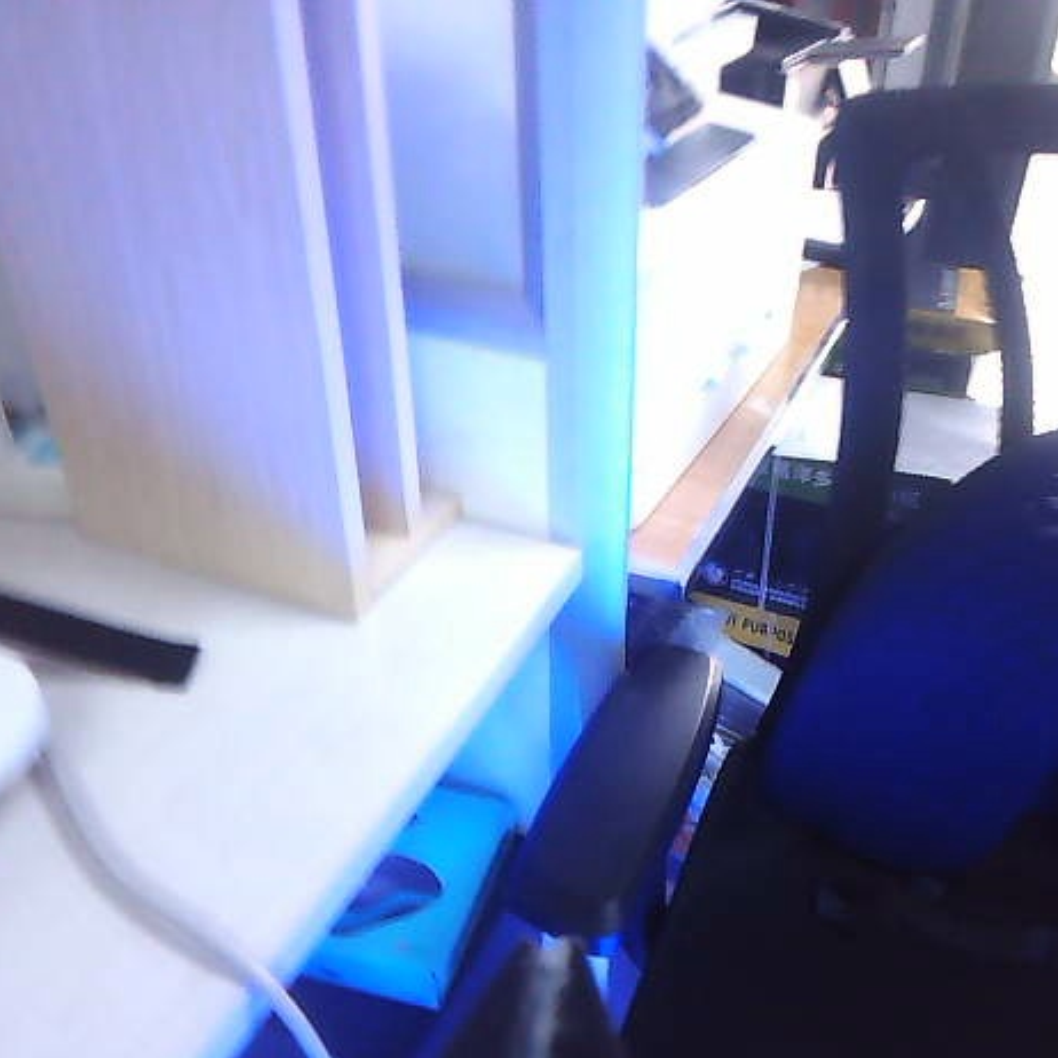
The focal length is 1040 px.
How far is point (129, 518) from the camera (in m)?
0.609
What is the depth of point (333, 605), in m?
0.588
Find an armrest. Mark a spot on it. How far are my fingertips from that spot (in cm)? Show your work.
Where the fingertips would meet: at (554, 966), depth ≈ 9.5 cm
Armrest: at (608, 816), depth ≈ 61.0 cm
Ahead = object depth - fingertip depth = 61.0 - 9.5 = 51.5 cm
Right of the fingertips ≈ -1.9 cm
Down from the fingertips ≈ 11.9 cm
Distance = √(ahead² + right² + down²) = √(51.5² + (-1.9)² + 11.9²) = 52.9 cm
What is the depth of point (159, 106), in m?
0.461
